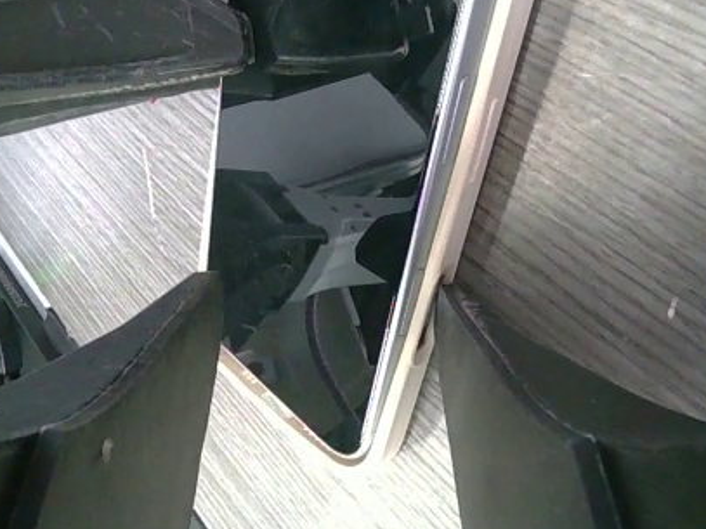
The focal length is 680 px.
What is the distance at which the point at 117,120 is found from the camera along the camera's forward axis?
0.761ft

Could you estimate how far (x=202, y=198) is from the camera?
0.208 m

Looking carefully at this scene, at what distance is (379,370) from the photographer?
15.3cm

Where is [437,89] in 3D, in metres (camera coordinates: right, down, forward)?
(0.016, -0.032, 0.123)

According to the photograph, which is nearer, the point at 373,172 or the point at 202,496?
the point at 373,172

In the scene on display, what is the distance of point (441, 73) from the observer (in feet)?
0.398

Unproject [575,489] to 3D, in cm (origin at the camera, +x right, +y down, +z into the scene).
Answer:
(2.0, 2.1, 6.4)

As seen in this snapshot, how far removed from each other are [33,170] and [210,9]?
6.95 inches

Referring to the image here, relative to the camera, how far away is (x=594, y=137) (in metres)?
0.122

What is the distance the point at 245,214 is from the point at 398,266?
5.0 cm

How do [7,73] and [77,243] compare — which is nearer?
[7,73]

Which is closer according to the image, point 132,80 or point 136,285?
point 132,80

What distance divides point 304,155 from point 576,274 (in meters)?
0.064

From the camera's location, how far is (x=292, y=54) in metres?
0.148

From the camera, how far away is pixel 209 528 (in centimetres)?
24.9

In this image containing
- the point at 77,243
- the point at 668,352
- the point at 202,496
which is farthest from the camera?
the point at 77,243

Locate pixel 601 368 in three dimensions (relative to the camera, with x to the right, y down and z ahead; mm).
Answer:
(47, 20, 132)

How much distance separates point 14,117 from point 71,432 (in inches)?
4.84

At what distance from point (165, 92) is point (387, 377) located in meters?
0.089

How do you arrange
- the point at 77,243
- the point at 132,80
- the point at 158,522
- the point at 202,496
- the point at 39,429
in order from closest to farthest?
the point at 39,429 < the point at 158,522 < the point at 132,80 < the point at 202,496 < the point at 77,243

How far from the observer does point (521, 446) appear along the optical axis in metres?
0.083

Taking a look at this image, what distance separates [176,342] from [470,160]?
6.4cm

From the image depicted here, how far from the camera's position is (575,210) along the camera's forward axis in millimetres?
128
